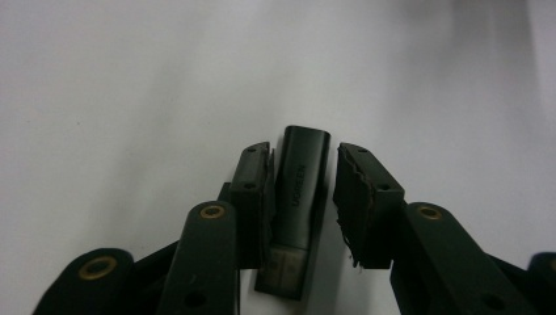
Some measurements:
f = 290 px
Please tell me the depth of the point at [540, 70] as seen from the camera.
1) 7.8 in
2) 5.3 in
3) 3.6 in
2
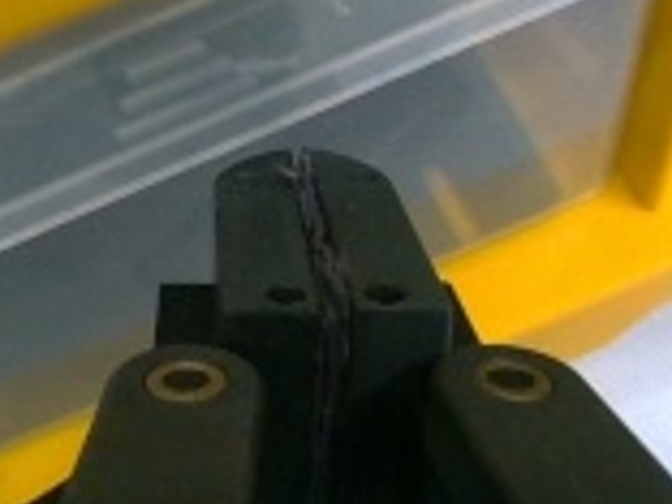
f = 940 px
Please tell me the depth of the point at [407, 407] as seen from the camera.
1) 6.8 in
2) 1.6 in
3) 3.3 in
3
